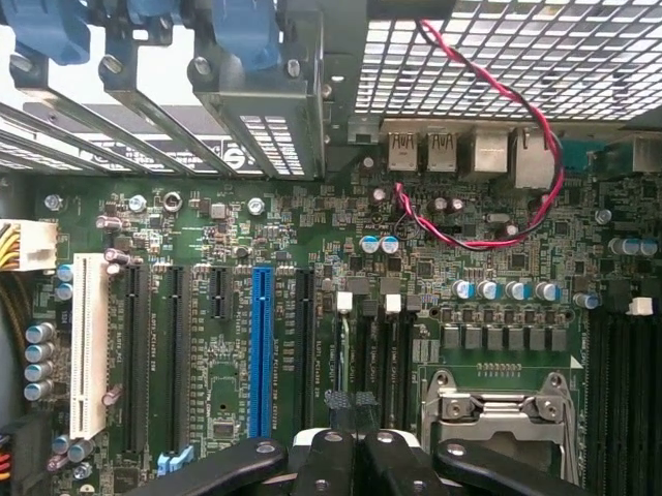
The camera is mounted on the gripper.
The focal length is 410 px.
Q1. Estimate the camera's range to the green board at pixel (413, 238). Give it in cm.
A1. Around 20.1 cm

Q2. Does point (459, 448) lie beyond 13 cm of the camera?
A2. No

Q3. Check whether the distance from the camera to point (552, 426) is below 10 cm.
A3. No

